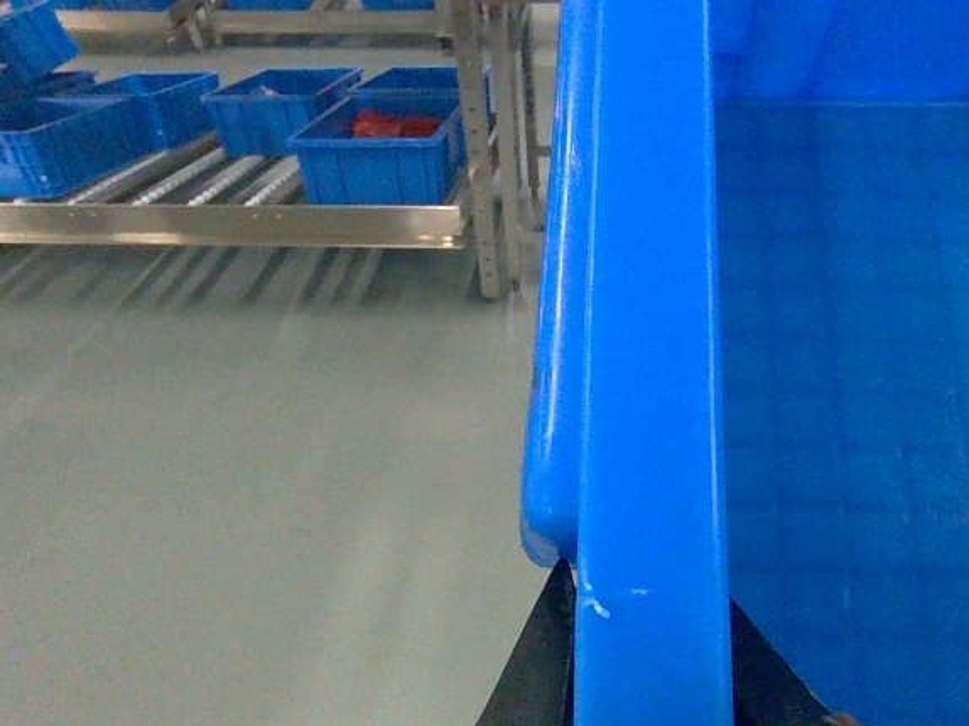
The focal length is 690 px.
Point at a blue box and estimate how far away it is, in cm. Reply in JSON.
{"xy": [61, 144], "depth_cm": 169.5}
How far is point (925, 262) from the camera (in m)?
0.252
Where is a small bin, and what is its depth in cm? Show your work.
Pixel: (346, 169)
Edge pixels: (292, 147), (463, 147)
Size in the image = 463 − 292 = 171 px
True size ≈ 39.1 cm
Distance = focal length × true size ÷ size in the image = 690 × 39.1 ÷ 171 = 157.8 cm
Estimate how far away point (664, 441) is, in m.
0.069
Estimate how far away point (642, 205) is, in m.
0.077
